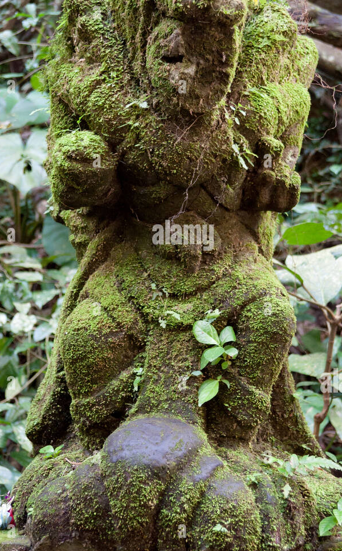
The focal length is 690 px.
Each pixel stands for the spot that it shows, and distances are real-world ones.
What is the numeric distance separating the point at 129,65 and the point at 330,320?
4.96 feet

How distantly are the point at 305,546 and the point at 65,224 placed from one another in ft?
4.81

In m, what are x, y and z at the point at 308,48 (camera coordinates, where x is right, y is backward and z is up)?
(0.54, -2.68, 0.89)

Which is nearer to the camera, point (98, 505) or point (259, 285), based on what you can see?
point (98, 505)

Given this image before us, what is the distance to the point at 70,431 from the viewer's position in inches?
96.9

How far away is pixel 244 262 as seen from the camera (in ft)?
7.88

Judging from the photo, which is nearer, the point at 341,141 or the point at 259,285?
the point at 259,285

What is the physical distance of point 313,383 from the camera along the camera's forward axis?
3.76 meters

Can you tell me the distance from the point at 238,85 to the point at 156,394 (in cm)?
107

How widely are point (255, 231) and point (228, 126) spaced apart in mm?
470

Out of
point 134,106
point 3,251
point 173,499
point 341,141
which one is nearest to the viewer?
point 173,499

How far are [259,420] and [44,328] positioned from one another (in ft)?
7.09

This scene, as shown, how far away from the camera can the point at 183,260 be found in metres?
2.33

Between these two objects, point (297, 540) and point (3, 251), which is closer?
point (297, 540)

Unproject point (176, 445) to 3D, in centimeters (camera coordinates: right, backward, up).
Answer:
(2, -196, -48)

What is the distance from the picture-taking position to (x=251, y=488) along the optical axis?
6.57 feet

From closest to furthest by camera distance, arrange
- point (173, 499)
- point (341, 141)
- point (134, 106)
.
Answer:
point (173, 499), point (134, 106), point (341, 141)

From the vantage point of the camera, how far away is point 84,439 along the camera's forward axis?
232 centimetres

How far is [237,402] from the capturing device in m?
2.20

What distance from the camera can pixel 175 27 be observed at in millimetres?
2043

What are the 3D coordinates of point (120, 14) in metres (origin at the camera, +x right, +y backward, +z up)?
(-0.17, -2.35, 0.90)

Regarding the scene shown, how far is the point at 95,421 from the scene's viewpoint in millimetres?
2247

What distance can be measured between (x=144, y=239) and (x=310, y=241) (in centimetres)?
91
